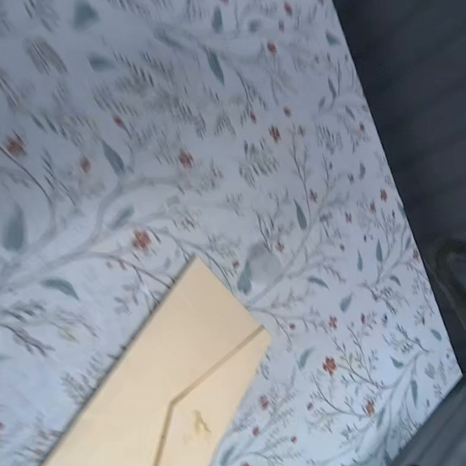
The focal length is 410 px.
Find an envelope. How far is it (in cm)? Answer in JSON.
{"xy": [135, 448], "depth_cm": 30.4}
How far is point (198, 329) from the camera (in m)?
0.35
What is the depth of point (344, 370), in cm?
46.0
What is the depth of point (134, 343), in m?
0.32
